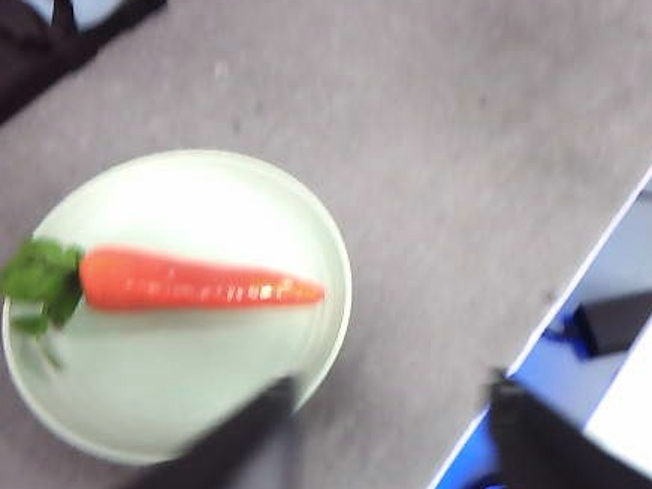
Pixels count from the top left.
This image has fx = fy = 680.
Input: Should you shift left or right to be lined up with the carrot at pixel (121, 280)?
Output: Left.
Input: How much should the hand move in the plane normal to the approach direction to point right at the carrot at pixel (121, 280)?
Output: Left: 157 millimeters and down: 79 millimeters.
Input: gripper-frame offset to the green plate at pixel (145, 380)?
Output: Left: 147 millimeters, down: 139 millimeters and forward: 237 millimeters.
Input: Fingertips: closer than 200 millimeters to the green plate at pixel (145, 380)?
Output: No.
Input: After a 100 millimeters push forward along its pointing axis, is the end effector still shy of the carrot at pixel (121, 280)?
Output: Yes.
